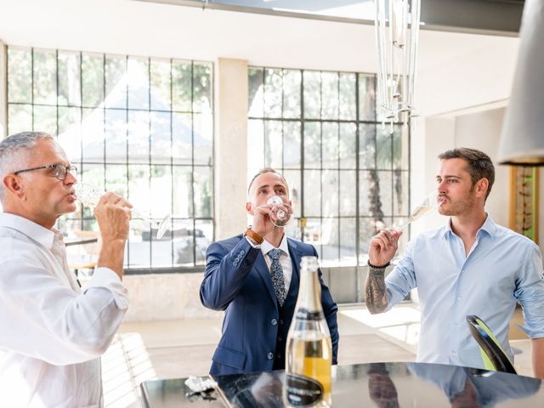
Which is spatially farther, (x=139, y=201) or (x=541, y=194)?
(x=541, y=194)

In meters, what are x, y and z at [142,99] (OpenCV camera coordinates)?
(-1.66, -1.35, 6.52)

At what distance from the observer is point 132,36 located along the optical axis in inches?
221

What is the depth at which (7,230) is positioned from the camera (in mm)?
1335

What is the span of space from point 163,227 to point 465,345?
3.98 feet

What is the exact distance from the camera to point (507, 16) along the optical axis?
5.46 metres

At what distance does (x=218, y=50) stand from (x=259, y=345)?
5.01 m

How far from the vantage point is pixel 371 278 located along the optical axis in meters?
1.97

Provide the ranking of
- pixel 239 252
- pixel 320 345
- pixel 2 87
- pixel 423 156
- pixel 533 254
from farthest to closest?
pixel 423 156, pixel 2 87, pixel 533 254, pixel 239 252, pixel 320 345

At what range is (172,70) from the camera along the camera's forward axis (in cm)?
656

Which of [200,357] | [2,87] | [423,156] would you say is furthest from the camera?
[423,156]

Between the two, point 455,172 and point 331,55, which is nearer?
point 455,172

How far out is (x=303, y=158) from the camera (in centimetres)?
708

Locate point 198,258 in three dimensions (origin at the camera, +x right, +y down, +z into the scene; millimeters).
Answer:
(-955, 712, 6609)

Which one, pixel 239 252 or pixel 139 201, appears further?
pixel 139 201

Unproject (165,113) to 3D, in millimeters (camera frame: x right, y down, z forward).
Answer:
(-1381, -1172, 6586)

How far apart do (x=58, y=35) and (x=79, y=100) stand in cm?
93

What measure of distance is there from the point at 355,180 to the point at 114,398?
4.65 m

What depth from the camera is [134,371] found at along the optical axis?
168 inches

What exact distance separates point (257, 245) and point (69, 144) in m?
5.27

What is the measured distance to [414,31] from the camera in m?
1.79

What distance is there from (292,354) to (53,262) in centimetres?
74

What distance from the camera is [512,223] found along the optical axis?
759 centimetres
